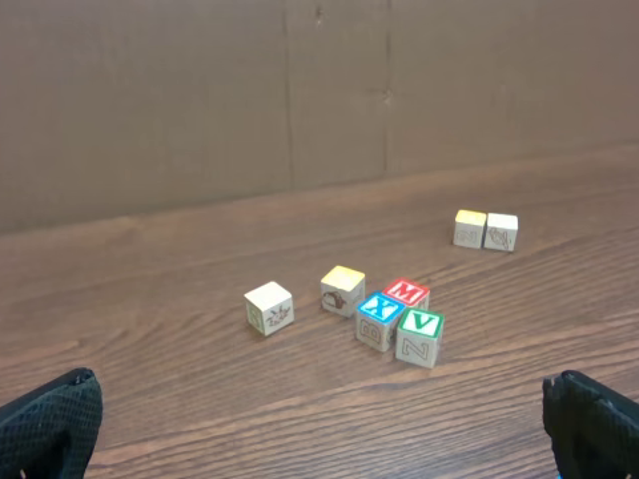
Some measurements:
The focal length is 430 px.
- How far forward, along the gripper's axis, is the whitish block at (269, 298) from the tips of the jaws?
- around 23.3 centimetres
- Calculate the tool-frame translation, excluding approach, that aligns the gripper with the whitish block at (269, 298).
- 4.2 centimetres left; 13.1 centimetres down
